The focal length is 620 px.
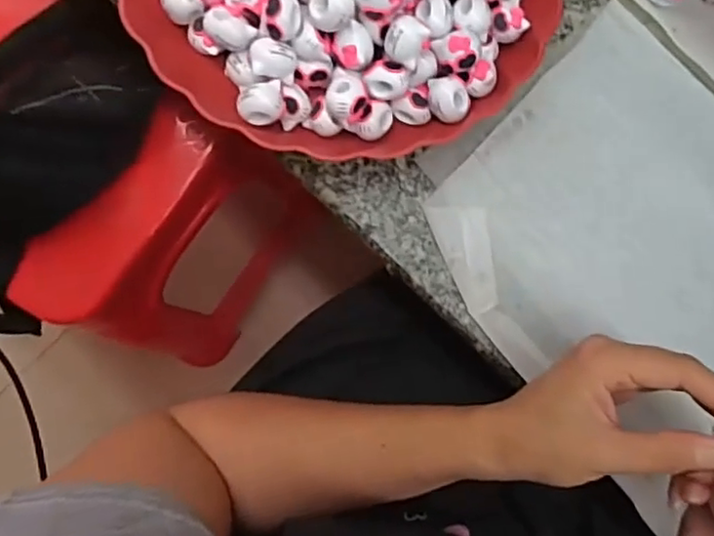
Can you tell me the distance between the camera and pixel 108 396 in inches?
42.38

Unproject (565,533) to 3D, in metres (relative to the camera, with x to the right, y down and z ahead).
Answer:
(0.156, 0.194, 0.456)

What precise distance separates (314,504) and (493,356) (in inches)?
4.95

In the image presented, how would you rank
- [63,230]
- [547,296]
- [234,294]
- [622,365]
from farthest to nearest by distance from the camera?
1. [234,294]
2. [63,230]
3. [547,296]
4. [622,365]

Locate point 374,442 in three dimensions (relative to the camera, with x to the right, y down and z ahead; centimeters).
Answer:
(1.2, 8.9, 33.2)

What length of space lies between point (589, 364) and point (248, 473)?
189 millimetres

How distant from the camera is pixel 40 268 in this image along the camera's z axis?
651 mm

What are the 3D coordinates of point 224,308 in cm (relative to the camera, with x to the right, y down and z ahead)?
(-19.1, 5.7, 99.5)

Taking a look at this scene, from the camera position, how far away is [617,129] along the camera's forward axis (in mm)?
371

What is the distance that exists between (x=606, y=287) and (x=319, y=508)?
0.678 ft

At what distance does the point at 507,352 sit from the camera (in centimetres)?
36.4

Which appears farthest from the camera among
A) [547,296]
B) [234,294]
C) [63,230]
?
[234,294]

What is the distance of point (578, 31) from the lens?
37.4 cm

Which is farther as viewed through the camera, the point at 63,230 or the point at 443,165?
the point at 63,230

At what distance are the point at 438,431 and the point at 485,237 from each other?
11.8 cm

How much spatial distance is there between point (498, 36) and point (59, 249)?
0.492 m

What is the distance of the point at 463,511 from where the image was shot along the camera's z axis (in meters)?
0.409

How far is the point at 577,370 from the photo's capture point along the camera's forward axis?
272mm

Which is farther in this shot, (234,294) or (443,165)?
(234,294)

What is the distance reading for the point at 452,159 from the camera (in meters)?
0.370

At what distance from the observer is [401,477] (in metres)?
0.326

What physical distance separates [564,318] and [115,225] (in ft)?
1.569

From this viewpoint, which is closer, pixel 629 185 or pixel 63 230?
pixel 629 185
